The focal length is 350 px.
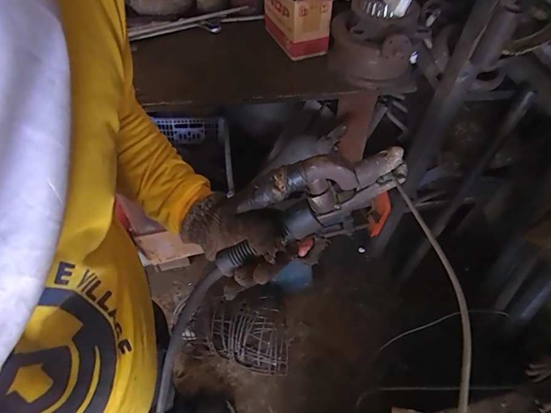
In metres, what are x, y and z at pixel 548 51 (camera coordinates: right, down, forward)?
(0.636, -0.362, 0.779)

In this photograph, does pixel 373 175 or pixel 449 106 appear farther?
pixel 449 106

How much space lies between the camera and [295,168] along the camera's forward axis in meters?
0.334

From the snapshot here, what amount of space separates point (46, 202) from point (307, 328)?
1217mm

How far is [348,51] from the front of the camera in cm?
82.1

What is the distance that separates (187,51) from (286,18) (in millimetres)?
372

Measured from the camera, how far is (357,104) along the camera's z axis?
0.903 m

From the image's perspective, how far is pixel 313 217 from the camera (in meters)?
0.361

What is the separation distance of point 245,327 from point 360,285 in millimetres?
476

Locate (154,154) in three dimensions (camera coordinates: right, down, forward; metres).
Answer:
(-0.139, -0.060, 0.416)

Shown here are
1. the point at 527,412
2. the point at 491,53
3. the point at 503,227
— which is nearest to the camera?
the point at 527,412

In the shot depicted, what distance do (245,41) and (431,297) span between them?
1.067 meters

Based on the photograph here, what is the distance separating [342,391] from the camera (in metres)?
1.100

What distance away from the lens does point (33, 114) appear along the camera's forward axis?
0.555 feet

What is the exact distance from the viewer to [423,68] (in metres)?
0.872

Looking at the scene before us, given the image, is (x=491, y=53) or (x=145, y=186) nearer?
(x=145, y=186)

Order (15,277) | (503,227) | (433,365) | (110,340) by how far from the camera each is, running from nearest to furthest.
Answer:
(15,277)
(110,340)
(433,365)
(503,227)

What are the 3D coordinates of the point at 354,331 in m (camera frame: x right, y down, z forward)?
(0.276, 0.431, 1.196)

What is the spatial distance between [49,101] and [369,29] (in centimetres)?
76.8

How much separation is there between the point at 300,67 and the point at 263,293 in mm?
730

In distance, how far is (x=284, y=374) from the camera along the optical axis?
1.138 m

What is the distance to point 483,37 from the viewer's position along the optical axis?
2.191 ft

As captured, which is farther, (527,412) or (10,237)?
(527,412)
